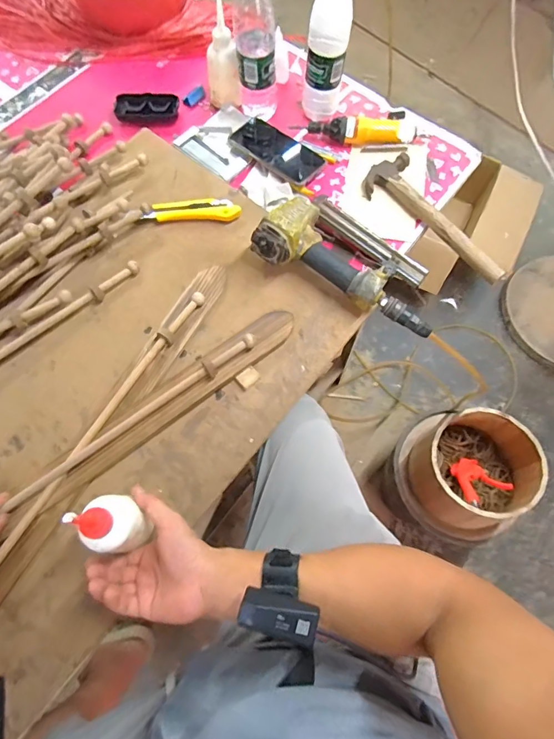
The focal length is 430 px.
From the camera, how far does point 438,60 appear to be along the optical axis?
5.139 ft

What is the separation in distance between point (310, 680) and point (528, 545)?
893 millimetres

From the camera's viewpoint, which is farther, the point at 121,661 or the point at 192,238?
the point at 121,661

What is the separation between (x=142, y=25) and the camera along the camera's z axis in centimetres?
75.2

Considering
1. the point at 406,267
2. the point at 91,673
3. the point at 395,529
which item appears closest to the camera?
the point at 406,267

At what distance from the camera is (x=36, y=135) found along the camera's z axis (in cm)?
65.2

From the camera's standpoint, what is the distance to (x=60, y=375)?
580 millimetres

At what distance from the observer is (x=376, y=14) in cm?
160.4

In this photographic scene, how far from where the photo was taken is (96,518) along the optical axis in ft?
1.331

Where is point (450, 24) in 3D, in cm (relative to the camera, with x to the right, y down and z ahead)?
(61.5, -122.0, 150.7)

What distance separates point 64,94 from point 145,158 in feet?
0.881

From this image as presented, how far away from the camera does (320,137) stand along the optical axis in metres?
0.726

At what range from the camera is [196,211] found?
0.654 metres

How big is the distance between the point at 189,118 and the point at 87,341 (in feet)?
1.455

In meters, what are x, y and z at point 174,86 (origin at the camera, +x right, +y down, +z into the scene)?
(-0.188, -0.516, 0.777)

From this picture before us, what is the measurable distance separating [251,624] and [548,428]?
44.25 inches

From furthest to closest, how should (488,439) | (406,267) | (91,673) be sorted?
1. (488,439)
2. (91,673)
3. (406,267)

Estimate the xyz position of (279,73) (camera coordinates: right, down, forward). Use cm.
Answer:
(0.4, -51.4, 73.8)

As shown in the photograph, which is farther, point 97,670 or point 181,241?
point 97,670

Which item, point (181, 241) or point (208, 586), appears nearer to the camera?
point (208, 586)

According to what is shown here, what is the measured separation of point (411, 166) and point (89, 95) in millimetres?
593

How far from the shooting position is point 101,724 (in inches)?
20.19

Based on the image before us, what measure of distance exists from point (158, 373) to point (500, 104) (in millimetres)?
1625
